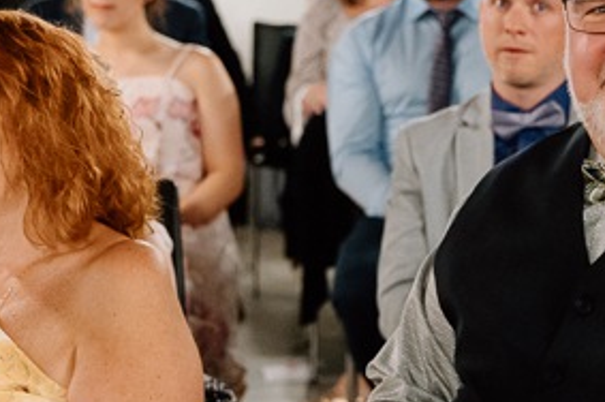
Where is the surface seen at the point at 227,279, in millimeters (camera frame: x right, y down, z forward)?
(-205, 216, 4381)

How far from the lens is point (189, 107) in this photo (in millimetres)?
4331

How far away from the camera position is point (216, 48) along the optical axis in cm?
624

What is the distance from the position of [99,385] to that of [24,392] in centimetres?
11

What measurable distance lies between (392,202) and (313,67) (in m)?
2.25

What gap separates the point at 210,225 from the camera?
435cm

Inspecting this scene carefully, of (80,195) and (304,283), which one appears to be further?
(304,283)

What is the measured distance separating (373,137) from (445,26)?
0.37 m

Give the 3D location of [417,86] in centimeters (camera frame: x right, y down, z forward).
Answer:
(31, -31, 421)

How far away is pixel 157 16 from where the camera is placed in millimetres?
4638

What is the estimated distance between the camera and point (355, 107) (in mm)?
4285

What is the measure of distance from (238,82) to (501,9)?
3235mm

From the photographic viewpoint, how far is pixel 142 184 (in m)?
2.08

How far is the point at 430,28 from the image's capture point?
4298 mm

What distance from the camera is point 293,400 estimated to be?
15.3 ft

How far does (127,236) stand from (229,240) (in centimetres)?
238

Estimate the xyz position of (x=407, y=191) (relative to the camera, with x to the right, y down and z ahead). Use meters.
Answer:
(0.21, -0.02, 3.20)

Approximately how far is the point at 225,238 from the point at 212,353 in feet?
1.06

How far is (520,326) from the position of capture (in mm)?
1844

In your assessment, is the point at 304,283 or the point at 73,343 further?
the point at 304,283
